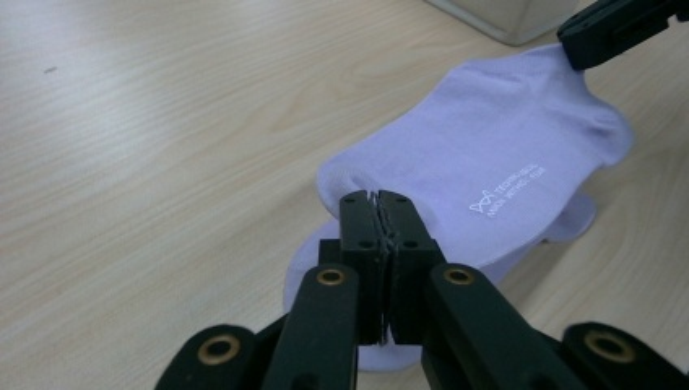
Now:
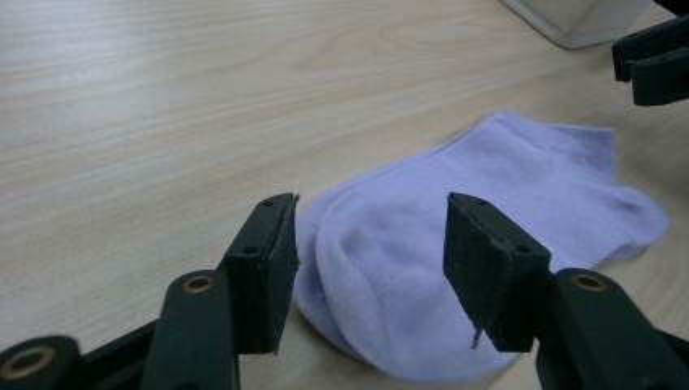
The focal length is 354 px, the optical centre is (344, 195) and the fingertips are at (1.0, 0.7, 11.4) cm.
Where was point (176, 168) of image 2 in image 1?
[191, 238]
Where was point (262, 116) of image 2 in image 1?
[250, 179]
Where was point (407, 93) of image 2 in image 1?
[369, 128]
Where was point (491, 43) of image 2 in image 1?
[444, 58]
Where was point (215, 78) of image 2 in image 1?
[208, 156]
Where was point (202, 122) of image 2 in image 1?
[204, 196]
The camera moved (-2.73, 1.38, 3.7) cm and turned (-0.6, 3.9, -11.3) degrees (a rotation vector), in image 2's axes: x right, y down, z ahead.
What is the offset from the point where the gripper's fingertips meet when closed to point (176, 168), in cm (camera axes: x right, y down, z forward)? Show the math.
In image 1: (191, 238)
Lens distortion: small
Without the rotation = (191, 238) rotated by (0.6, -3.9, 11.3) degrees = (156, 201)
Disparity in y = 201 − 168 = 33 px
Pixels from centre = 201 − 195 = 6 px
Depth = (focal length × move down − pixels from centre × move ahead) / disparity = (354 × 1.38 − 6 × 3.7) / 33 = (488.52 − 22.2) / 33 = 466.32 / 33 = 14.1 cm
Right of the camera = (x − centre x) × depth / focal length = (176 − 344) × 14.1 / 354 = -6.7 cm
Down from the camera = (y − centre y) × depth / focal length = (168 − 195) × 14.1 / 354 = -1.1 cm
From the fingertips = (right, down, depth) − fingertips = (-6.7, -1.1, 14.1) − (1.0, 0.7, 11.4) = (-7.7, -1.8, 2.7) cm
If I closed now, would that point be between the fingertips? no
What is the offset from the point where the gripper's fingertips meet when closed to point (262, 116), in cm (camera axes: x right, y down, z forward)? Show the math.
In image 1: (250, 179)
Lens distortion: small
Without the rotation = (250, 179) rotated by (0.6, -3.9, 11.3) degrees = (229, 154)
Disparity in y = 154 − 116 = 38 px
Pixels from centre = 154 − 195 = -41 px
Depth = (focal length × move down − pixels from centre × move ahead) / disparity = (354 × 1.38 − (-41) × 3.7) / 38 = (488.52 − (-151.7)) / 38 = 640.22 / 38 = 16.8 cm
Right of the camera = (x − centre x) × depth / focal length = (262 − 344) × 16.8 / 354 = -3.9 cm
Down from the camera = (y − centre y) × depth / focal length = (116 − 195) × 16.8 / 354 = -3.7 cm
From the fingertips = (right, down, depth) − fingertips = (-3.9, -3.7, 16.8) − (1.0, 0.7, 11.4) = (-4.9, -4.4, 5.4) cm
If I closed now, would that point be between the fingertips? no
